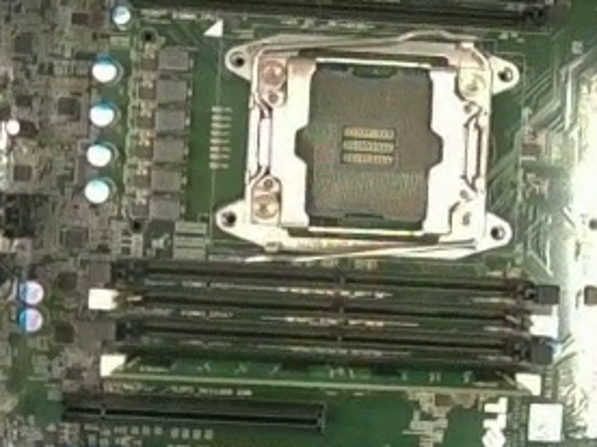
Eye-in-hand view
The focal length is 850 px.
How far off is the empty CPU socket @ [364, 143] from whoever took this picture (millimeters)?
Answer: Approx. 300mm.
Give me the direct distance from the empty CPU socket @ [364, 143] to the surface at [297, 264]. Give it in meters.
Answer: Approx. 0.049m.
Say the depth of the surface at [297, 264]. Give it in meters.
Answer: Approx. 0.304m.
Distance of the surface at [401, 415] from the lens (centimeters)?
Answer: Approx. 30.7cm.
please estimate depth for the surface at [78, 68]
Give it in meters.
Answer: Approx. 0.304m.
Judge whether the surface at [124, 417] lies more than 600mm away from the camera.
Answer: No.
